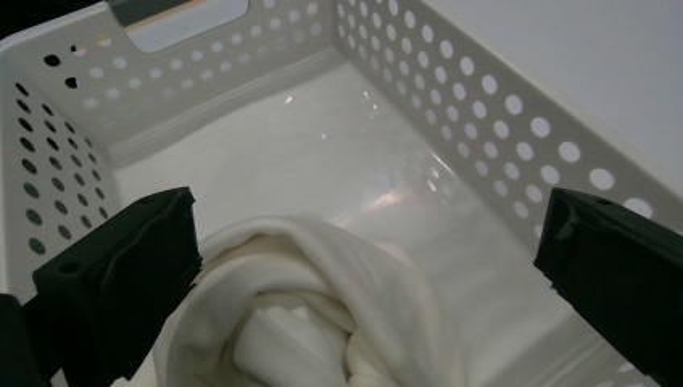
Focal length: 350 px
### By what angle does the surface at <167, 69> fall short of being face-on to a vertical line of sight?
Approximately 83°.

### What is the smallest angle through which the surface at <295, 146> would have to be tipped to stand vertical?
Approximately 89°.

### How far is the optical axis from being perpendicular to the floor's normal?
Approximately 60°.

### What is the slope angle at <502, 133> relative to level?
Approximately 87°.

